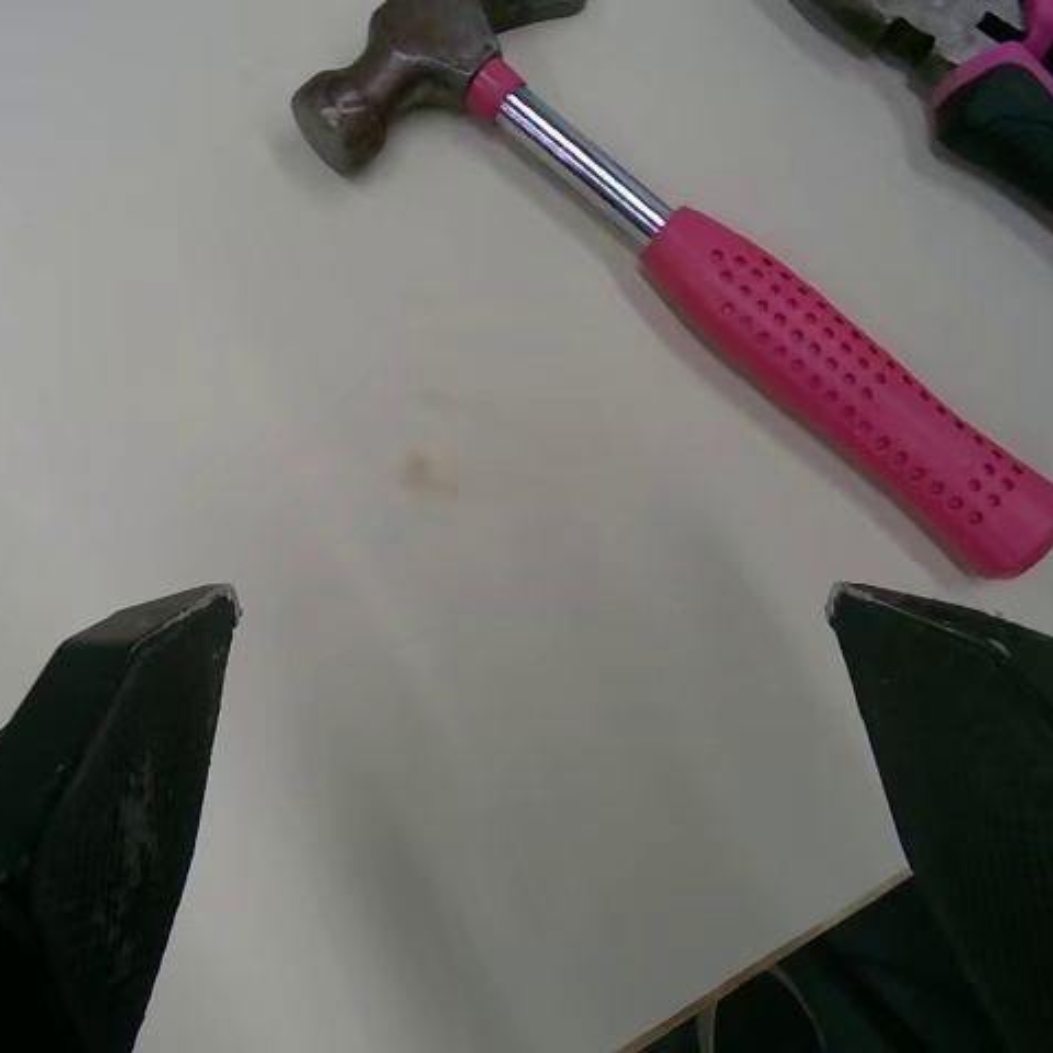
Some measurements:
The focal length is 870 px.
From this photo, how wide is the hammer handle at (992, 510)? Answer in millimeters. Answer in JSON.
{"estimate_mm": 21}
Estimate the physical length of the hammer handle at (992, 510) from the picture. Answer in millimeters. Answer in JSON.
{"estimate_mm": 101}
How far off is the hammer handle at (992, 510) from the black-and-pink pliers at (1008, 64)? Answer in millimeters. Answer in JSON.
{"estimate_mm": 99}
